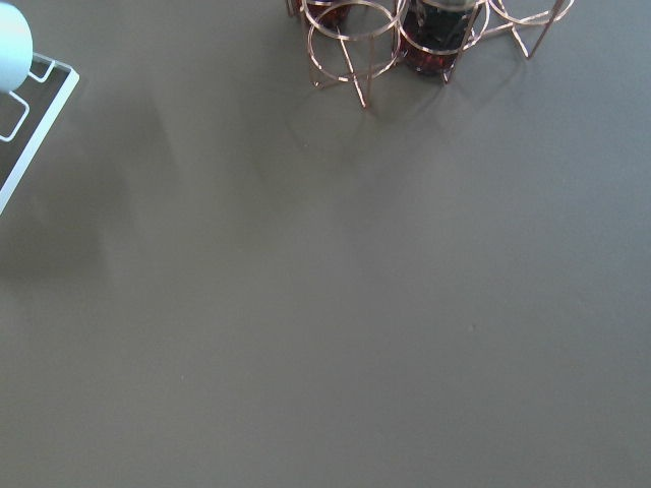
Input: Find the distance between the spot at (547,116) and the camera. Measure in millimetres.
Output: About 477 mm.
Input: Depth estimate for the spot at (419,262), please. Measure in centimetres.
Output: It's 44.7 cm away.
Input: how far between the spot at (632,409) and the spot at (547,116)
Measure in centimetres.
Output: Around 28.4 cm.
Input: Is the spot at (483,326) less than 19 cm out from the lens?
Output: no
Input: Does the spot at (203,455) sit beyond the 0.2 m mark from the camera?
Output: yes
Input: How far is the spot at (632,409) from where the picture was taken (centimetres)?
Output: 40.6 cm.
